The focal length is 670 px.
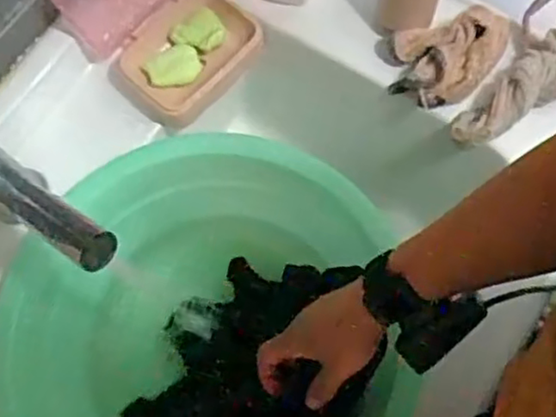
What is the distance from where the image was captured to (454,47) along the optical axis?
57.9 cm

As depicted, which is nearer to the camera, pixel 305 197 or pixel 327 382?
pixel 327 382

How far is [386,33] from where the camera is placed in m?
0.61

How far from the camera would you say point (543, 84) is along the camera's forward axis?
0.58 metres

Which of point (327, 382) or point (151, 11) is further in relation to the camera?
point (151, 11)

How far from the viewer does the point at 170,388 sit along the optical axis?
643 millimetres

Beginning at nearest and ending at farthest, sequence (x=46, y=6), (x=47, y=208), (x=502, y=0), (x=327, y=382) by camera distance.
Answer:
(x=47, y=208) → (x=327, y=382) → (x=46, y=6) → (x=502, y=0)

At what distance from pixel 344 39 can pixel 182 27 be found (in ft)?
0.50

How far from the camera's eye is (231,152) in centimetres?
58.0

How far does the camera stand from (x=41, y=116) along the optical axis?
610 mm

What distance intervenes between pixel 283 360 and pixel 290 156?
0.17m

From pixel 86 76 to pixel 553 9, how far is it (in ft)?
1.43

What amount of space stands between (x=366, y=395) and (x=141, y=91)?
335 mm

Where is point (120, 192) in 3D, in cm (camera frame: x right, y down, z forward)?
(-14.0, -1.4, 60.0)

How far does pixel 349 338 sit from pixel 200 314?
194 millimetres

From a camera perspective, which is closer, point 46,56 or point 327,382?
point 327,382

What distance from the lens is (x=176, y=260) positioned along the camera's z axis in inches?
27.20

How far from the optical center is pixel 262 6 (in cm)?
63.2

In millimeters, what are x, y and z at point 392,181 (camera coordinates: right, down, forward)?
(122, -29, 713)

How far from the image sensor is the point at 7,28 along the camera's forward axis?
1.827 ft

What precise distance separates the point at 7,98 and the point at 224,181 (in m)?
0.21

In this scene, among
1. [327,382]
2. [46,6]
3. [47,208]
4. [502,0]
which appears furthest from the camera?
[502,0]

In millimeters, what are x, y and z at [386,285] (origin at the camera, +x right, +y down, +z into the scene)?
(74, 53, 460)
